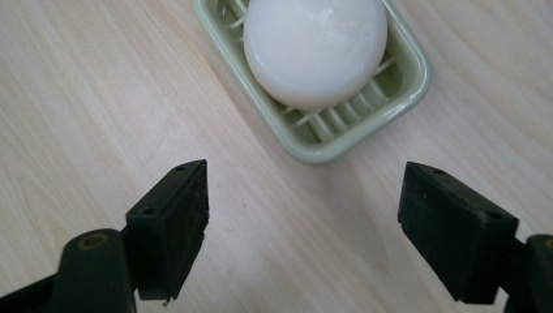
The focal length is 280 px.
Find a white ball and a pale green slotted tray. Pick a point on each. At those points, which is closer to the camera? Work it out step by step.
White ball: pixel (316, 39), depth: about 12.1 cm
Pale green slotted tray: pixel (317, 133), depth: about 16.0 cm
Depths: 12.1 < 16.0
Answer: white ball
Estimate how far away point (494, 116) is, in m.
0.163
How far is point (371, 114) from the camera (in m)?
0.142
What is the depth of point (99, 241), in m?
0.063
